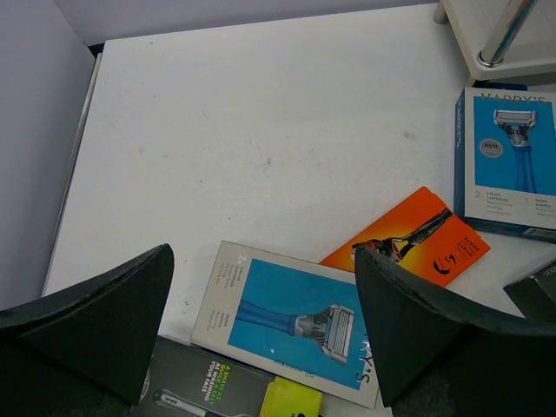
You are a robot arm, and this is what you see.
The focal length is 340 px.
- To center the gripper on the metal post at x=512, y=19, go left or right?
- Right.
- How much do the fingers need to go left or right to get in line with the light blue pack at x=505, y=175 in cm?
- Right by 26.3 cm.
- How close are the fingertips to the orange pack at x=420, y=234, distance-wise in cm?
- 28.2 cm.
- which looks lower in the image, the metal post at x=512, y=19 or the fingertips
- The fingertips.
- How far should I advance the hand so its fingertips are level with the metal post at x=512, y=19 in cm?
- 31.4 cm.
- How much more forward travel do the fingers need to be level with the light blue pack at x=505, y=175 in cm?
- 19.9 cm.
